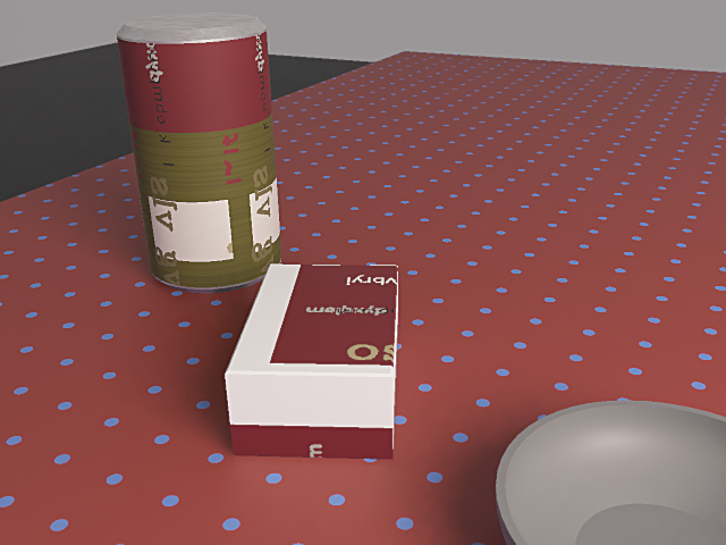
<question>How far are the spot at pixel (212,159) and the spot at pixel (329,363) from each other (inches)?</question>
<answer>5.3 inches</answer>
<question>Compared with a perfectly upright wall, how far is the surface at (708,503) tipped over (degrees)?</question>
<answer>66 deg</answer>
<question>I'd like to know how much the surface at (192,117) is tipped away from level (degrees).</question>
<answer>90 deg</answer>
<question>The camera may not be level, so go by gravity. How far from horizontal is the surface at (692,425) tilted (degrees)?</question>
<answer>80 deg</answer>
